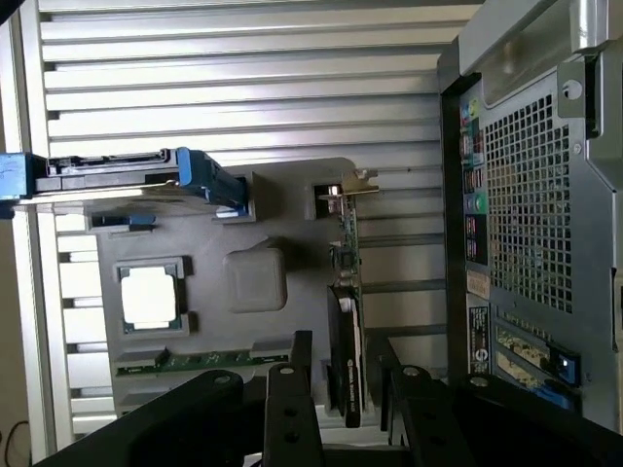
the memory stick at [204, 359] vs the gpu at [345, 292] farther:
the memory stick
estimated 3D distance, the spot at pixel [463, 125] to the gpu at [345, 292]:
0.163 m
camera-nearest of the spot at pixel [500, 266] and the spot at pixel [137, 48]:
the spot at pixel [500, 266]
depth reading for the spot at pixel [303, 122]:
0.324 m
